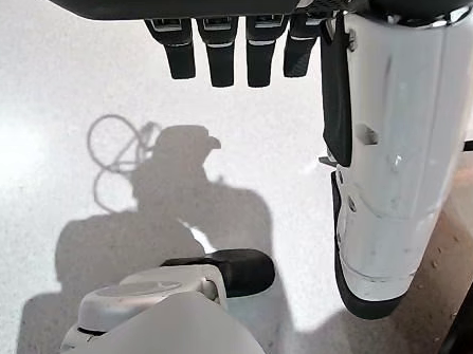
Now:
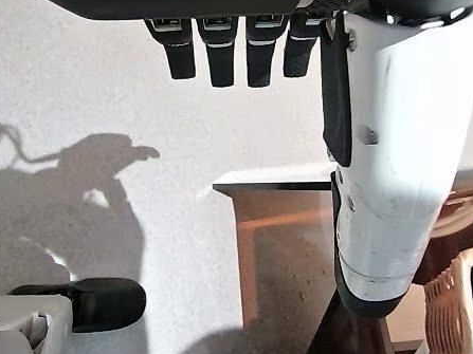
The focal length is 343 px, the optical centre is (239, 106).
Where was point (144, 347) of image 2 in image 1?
[279, 312]
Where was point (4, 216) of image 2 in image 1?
[144, 200]
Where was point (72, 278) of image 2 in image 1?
[206, 251]
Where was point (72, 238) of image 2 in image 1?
[201, 216]
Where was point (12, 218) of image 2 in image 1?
[150, 202]
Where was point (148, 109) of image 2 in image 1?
[247, 92]
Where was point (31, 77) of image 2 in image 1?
[143, 79]
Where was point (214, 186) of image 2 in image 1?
[322, 159]
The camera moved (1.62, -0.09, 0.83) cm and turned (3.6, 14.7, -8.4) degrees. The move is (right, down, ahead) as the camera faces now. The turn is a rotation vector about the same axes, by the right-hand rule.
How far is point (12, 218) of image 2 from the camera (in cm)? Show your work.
In image 1: (150, 202)
Lens distortion: small
With the camera's turn undone = (150, 202) rotated by (-3.6, -14.7, 8.4) degrees = (27, 215)
Shift in x = 27 - 12 = 15 px
Pixels from centre = 27 - 239 = -212 px
Depth = (focal length * move right - pixels from centre * move ahead) / shift = (343 * 1.62 - (-212) * 0.83) / 15 = (555.66 - (-175.96)) / 15 = 731.62 / 15 = 48.8 cm
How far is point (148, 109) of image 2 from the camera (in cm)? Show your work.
In image 1: (247, 92)
Lens distortion: small
With the camera's turn undone = (247, 92) rotated by (-3.6, -14.7, 8.4) degrees = (158, 108)
Shift in x = 158 - 148 = 10 px
Pixels from centre = 158 - 239 = -81 px
Depth = (focal length * move right - pixels from centre * move ahead) / shift = (343 * 1.62 - (-81) * 0.83) / 10 = (555.66 - (-67.23)) / 10 = 622.89 / 10 = 62.3 cm
